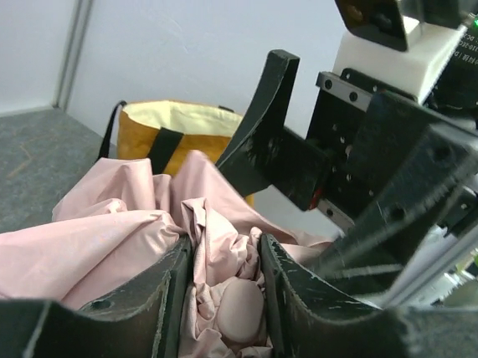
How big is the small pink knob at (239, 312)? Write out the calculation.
True size ≈ 2.3 cm
Edges: (233, 341), (248, 280)
Size in the image = √((248 − 233)² + (341 − 280)²) = 63 px
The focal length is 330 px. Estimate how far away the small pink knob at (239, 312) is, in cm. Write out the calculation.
Distance = focal length × true size ÷ size in the image = 330 × 2.3 ÷ 63 = 12.0 cm
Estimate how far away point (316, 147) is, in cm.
22.0
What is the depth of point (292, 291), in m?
0.085
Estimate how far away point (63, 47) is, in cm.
79.7
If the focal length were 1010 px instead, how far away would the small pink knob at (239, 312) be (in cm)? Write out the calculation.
Distance = focal length × true size ÷ size in the image = 1010 × 2.3 ÷ 63 = 36.9 cm
